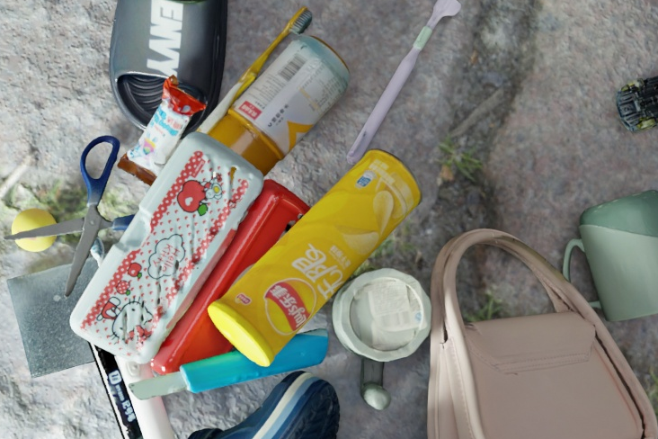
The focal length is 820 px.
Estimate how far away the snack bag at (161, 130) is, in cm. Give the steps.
Edge pixels: (186, 91), (129, 173)
Real span parallel to the image plane ≈ 9.1 cm
Span in the image = √((186 - 129)² + (173 - 91)²) = 100 px
Distance from the camera = focal length · real span / span in the image = 820 · 9.1 / 100 = 74.6 cm
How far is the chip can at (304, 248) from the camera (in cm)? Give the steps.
Edge pixels: (407, 167), (230, 343)
Real span parallel to the image plane ≈ 22.0 cm
Span in the image = √((407 - 230)² + (343 - 167)²) = 250 px
Distance from the camera = focal length · real span / span in the image = 820 · 22.0 / 250 = 72.2 cm
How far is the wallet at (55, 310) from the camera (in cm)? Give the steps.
Edge pixels: (50, 267), (76, 366)
Real span parallel to the image plane ≈ 9.5 cm
Span in the image = √((76 - 50)² + (366 - 267)²) = 102 px
Distance from the camera = focal length · real span / span in the image = 820 · 9.5 / 102 = 76.4 cm
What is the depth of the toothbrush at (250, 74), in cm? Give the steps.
Edge pixels: (309, 11), (204, 132)
Real span parallel to the image plane ≈ 15.3 cm
Span in the image = √((309 - 204)² + (132 - 11)²) = 160 px
Distance from the camera = focal length · real span / span in the image = 820 · 15.3 / 160 = 78.4 cm
